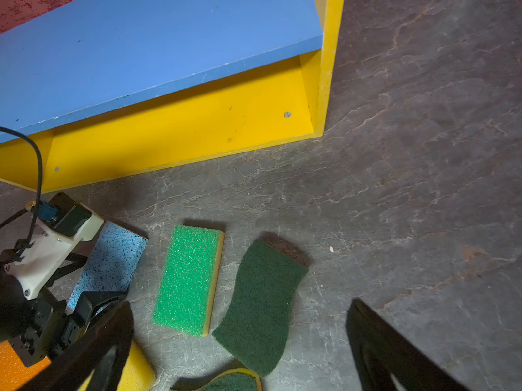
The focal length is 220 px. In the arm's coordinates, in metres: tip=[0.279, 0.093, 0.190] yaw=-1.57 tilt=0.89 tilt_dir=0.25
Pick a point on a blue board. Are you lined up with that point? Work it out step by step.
Blue board: at (98, 56)
Spot straight below the gripper: (277, 298)
Gap right in the image ≈ -0.170 m
Gap up in the image ≈ 0.241 m
Image right, in the arm's axes = (cos(yaw), sin(yaw)) = (cos(-1.57), sin(-1.57)) = (0.001, -1.000)
Image up, in the arm's axes = (-sin(yaw), cos(yaw)) = (1.000, 0.001)
Move = gap right × image right + gap up × image up = -0.170 × (0.001, -1.000) + 0.241 × (1.000, 0.001) = (0.241, 0.170) m
New position = tip + move = (0.279, 0.093) + (0.241, 0.170) = (0.520, 0.263) m
Length of the move = √(0.241² + 0.170²) = 0.295 m
Lined up (within 0.02 m)? 0.295 ≥ 0.02, so no
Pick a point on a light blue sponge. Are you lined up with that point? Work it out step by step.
Light blue sponge: at (119, 246)
Spot straight below the gripper: (277, 298)
Gap right in the image ≈ -0.222 m
Gap up in the image ≈ 0.062 m
Image right, in the arm's axes = (cos(yaw), sin(yaw)) = (cos(-1.57), sin(-1.57)) = (0.001, -1.000)
Image up, in the arm's axes = (-sin(yaw), cos(yaw)) = (1.000, 0.001)
Move = gap right × image right + gap up × image up = -0.222 × (0.001, -1.000) + 0.062 × (1.000, 0.001) = (0.062, 0.222) m
New position = tip + move = (0.279, 0.093) + (0.062, 0.222) = (0.341, 0.315) m
Length of the move = √(0.062² + 0.222²) = 0.230 m
Lined up (within 0.02 m)? 0.230 ≥ 0.02, so no
